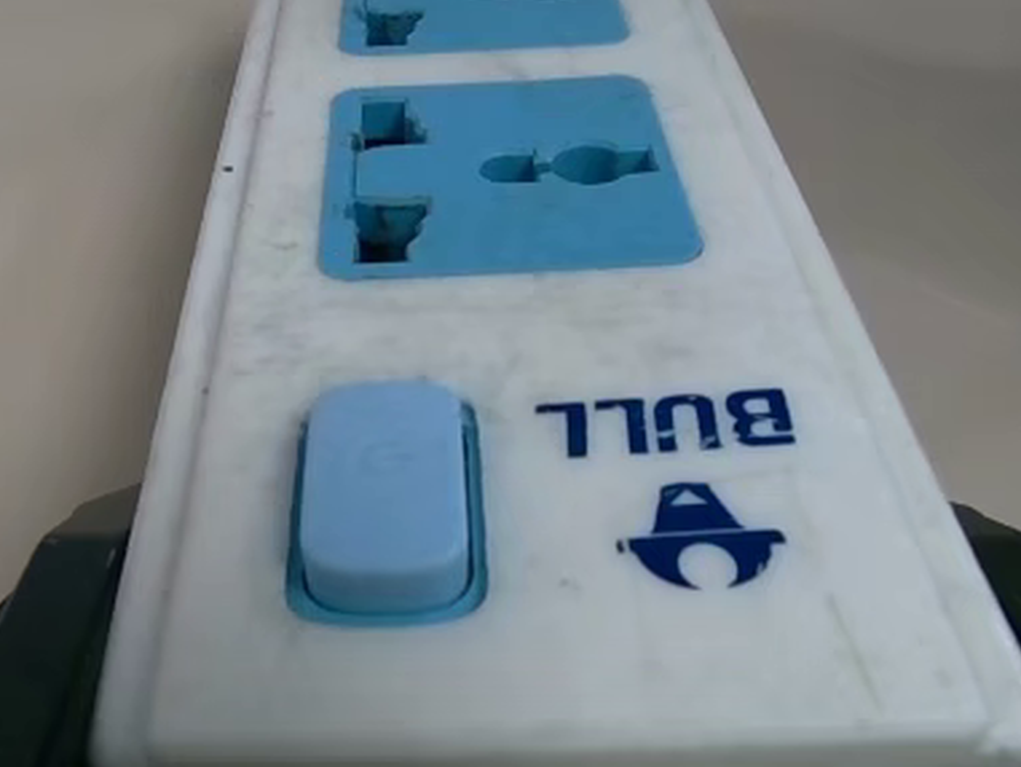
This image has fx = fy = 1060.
<question>If a scanner moves across this frame right to left, which of the power strip or the blue switch gets scanned earlier?</question>
<answer>the power strip</answer>
<question>Suppose the robot spins its wrist half a turn around the camera's viewing axis. Would the blue switch then appear left or right of the power strip?</question>
<answer>right</answer>
